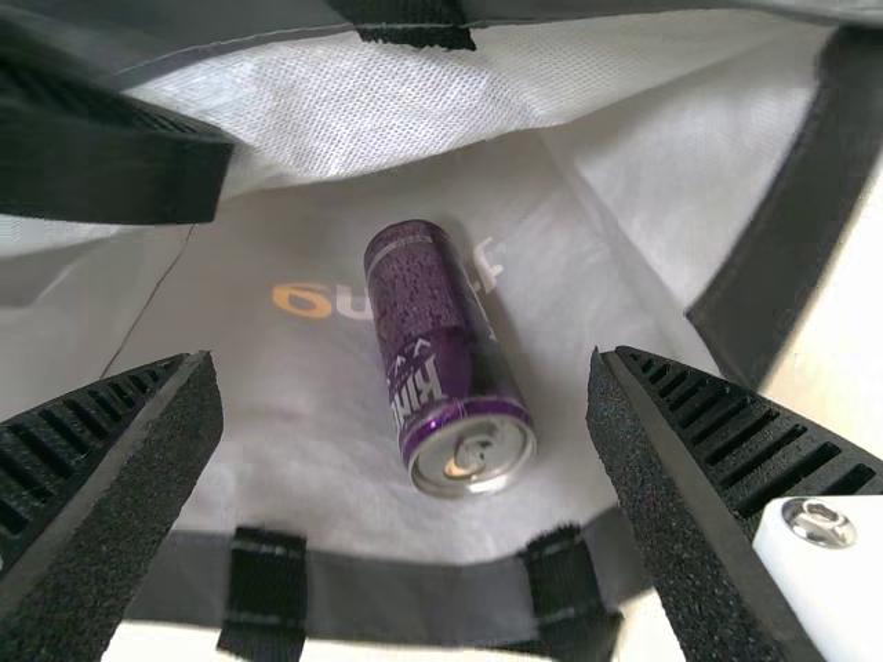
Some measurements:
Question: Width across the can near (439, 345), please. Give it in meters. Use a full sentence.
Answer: From the image, the width of the can near (439, 345) is estimated at 0.052 m.

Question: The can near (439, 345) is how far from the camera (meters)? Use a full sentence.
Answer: In this image, the depth of the can near (439, 345) is roughly 0.226 m.

